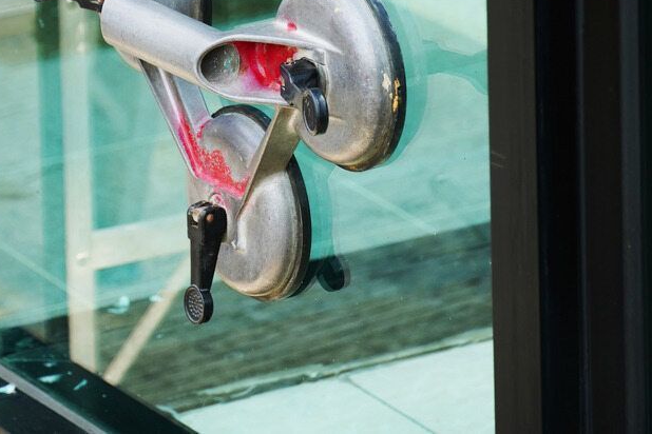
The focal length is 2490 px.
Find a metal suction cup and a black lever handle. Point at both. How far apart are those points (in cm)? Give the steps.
Metal suction cup: pixel (263, 218), depth ≈ 145.9 cm
Black lever handle: pixel (203, 257), depth ≈ 149.8 cm
Difference across the image ≈ 4.3 cm
Depth difference = 149.8 - 145.9 = 3.9 cm
Total distance = sqrt(difference across the image^2 + depth difference^2) = sqrt(4.3^2 + 3.9^2) = 5.8 cm
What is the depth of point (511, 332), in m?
1.349
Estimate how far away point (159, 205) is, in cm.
158.5
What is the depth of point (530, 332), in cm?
134.0
